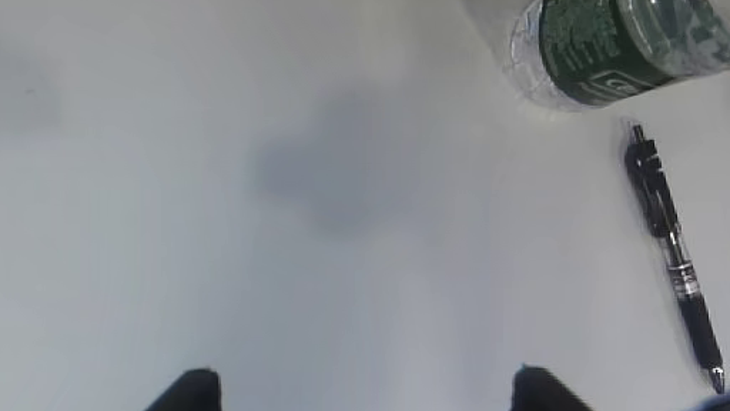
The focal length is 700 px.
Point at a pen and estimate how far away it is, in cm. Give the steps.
Location: (643, 161)
Edge pixels: (633, 132), (714, 389)
Size in pixels = sqrt((714 - 633)^2 + (389 - 132)^2) = 269 px
Real size: about 14.3 cm
Distance from the camera = focal length * real size / size in pixels = 700 * 14.3 / 269 = 37.2 cm
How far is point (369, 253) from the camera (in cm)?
31.3
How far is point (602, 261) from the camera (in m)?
0.355
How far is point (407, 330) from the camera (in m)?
0.318
